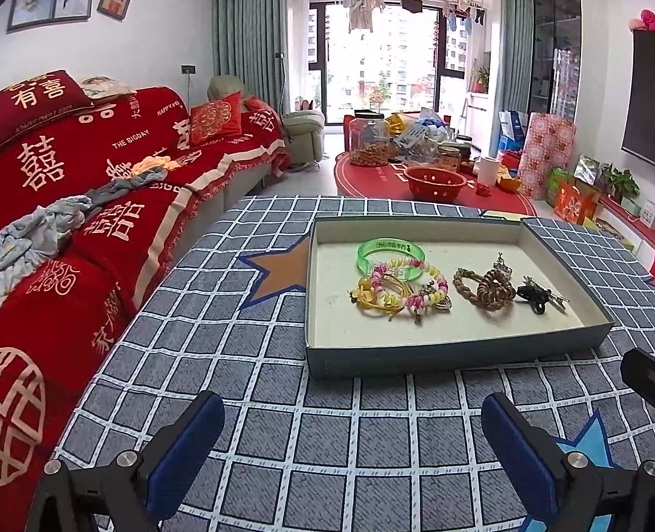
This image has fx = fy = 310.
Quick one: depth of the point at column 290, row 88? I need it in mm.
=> The point at column 290, row 88 sits about 3048 millimeters away.
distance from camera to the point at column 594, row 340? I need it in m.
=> Estimated at 0.203 meters.
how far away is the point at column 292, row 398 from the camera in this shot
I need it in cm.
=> I'd estimate 20.2 centimeters.
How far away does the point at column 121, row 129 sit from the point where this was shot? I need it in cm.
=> Roughly 131.7 centimeters from the viewpoint.
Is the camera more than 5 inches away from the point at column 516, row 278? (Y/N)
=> Y
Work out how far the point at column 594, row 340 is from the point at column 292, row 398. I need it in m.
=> Somewhere around 0.279 meters.
